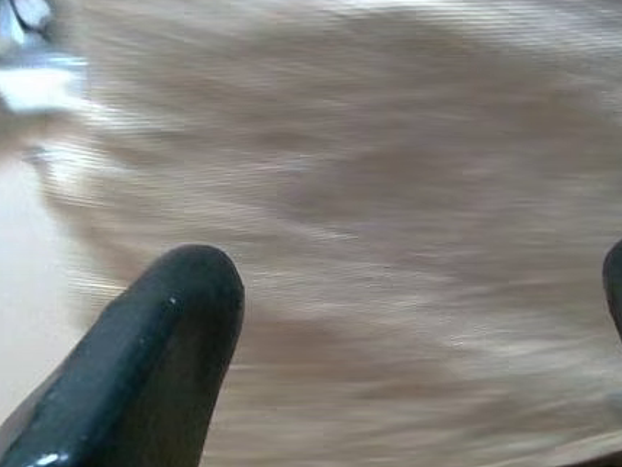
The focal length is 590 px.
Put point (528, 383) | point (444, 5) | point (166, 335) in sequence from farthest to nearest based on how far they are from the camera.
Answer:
point (528, 383), point (444, 5), point (166, 335)

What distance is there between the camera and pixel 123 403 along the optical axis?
0.207 ft

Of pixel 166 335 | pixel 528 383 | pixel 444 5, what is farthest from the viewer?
pixel 528 383

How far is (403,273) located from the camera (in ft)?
0.62

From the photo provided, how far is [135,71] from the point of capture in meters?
0.15

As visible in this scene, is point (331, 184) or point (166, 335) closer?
point (166, 335)

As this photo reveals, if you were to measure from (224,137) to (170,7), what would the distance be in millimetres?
35

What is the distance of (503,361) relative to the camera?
0.702ft

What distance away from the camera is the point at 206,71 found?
152mm

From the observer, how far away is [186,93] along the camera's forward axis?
15.5 cm

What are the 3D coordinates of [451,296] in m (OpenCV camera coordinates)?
(0.047, 0.021, 0.197)

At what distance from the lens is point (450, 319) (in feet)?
0.66

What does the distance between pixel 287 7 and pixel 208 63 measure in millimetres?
25

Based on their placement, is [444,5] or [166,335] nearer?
[166,335]

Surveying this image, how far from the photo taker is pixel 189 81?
15.3 centimetres

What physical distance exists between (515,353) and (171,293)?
0.548 ft

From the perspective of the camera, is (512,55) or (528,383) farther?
(528,383)

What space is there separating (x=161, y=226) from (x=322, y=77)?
0.210 feet

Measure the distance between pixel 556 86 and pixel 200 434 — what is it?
129 mm

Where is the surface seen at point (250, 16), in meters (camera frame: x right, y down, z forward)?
(-0.015, -0.053, 0.144)

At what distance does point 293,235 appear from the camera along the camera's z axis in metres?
0.18

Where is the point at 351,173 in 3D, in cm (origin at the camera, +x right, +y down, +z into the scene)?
(1.2, -1.7, 16.8)

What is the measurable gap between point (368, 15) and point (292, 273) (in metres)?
0.08
